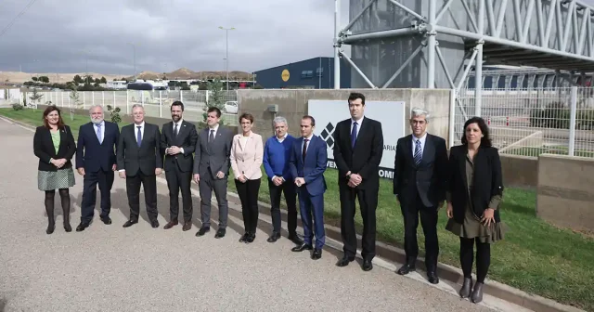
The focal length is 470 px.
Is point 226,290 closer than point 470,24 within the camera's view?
Yes

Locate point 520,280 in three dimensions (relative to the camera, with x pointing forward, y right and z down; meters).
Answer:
(4.70, 2.21, 1.24)

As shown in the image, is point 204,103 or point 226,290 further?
point 204,103

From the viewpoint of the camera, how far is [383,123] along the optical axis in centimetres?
1052

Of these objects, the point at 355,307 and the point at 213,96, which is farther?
the point at 213,96

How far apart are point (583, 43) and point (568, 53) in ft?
12.6

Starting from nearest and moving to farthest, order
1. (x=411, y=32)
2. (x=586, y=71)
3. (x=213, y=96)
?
(x=411, y=32) < (x=213, y=96) < (x=586, y=71)

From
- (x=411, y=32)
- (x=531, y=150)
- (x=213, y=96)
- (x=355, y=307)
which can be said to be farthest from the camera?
(x=213, y=96)

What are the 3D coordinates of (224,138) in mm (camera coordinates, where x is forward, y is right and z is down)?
(6648, -1020, -240)

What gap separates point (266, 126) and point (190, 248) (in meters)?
8.03

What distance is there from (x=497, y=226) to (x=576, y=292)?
0.98m

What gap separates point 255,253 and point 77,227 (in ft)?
9.39

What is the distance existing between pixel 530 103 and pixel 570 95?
0.80 m

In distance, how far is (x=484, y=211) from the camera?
439 cm

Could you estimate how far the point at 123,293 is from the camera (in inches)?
183

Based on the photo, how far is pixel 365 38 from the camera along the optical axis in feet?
50.3

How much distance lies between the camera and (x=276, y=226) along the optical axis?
21.3 ft

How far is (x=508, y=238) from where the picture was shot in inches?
245

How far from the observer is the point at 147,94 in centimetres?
2520

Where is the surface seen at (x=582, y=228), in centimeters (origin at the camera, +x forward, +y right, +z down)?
(676, 406, 104)

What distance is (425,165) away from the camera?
493cm

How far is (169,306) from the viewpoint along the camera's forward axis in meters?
4.37

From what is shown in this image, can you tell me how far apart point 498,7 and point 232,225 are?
1452 cm
